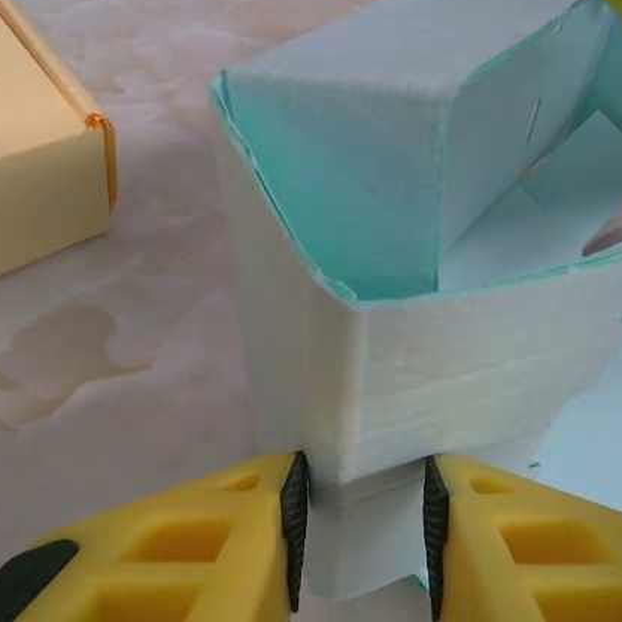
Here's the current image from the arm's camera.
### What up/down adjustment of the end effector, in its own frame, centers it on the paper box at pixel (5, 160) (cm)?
up: 3.6

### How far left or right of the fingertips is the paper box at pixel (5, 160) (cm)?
left: 8.3

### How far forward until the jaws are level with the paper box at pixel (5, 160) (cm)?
6.1

